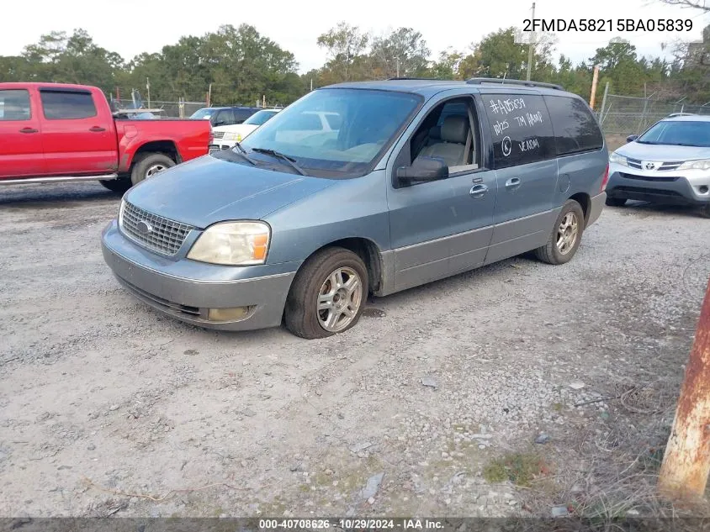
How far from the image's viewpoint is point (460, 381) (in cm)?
382

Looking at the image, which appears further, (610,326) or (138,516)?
(610,326)

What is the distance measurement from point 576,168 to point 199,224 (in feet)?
13.9

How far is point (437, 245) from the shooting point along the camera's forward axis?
4886 millimetres

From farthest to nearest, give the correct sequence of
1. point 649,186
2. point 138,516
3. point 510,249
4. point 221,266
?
point 649,186
point 510,249
point 221,266
point 138,516

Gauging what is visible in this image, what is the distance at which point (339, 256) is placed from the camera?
4219mm

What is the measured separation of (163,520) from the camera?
100 inches

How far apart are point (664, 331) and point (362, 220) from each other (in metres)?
2.62

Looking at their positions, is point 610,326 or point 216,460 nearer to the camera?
point 216,460

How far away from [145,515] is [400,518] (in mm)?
1112

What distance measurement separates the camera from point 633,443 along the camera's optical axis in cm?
307

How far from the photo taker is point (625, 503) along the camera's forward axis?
2.58 meters

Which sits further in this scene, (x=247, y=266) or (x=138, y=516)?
(x=247, y=266)

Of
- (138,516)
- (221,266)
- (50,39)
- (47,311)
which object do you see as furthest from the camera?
(50,39)

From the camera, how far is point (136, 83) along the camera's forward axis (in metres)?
75.5

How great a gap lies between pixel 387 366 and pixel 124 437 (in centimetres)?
170

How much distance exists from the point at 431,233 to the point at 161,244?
2.09 metres

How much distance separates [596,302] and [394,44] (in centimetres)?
6441

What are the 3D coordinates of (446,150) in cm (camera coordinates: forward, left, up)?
(518, -80, 101)

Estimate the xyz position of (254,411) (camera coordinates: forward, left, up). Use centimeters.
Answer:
(339, 57, -83)

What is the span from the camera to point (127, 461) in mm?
2903

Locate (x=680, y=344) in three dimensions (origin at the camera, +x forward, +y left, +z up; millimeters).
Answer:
(4502, -2467, -594)

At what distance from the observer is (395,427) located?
3283 mm
